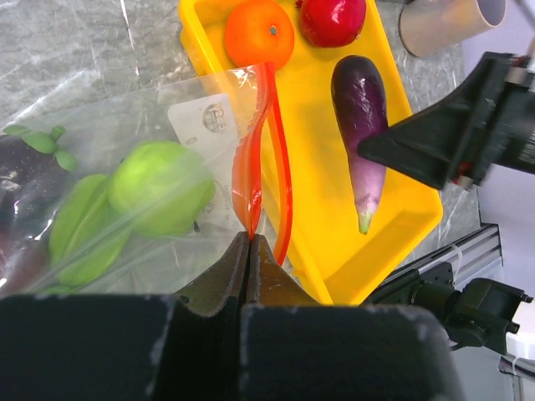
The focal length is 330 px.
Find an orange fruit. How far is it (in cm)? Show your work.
Location: (259, 31)
Edges: (225, 31), (294, 35)
Size in pixels = √((294 - 225)² + (35 - 31)²) = 69 px
Actual size ≈ 7.2 cm
Depth = focal length × actual size / size in pixels = 330 × 7.2 / 69 = 34.4 cm
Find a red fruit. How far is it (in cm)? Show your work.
Location: (329, 22)
Edges: (299, 23), (363, 23)
Size in pixels = 363 - 299 = 64 px
Actual size ≈ 7.4 cm
Depth = focal length × actual size / size in pixels = 330 × 7.4 / 64 = 38.2 cm
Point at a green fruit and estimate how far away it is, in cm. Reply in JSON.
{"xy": [162, 185], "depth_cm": 26.1}
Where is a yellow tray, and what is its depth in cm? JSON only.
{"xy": [340, 265], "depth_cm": 45.6}
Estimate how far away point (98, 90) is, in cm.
30.2
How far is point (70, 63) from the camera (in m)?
0.290
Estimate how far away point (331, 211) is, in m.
0.446
